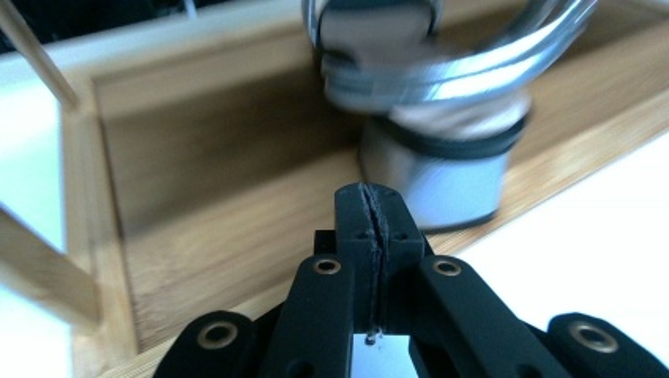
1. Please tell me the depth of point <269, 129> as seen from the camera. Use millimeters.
188 millimeters
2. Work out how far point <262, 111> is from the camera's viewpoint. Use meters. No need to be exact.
0.20 meters
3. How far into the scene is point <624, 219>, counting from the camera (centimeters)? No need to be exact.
15 centimeters
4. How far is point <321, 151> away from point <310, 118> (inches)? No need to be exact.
1 inch
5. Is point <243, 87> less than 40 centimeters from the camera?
Yep
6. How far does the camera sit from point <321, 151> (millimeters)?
177 millimeters
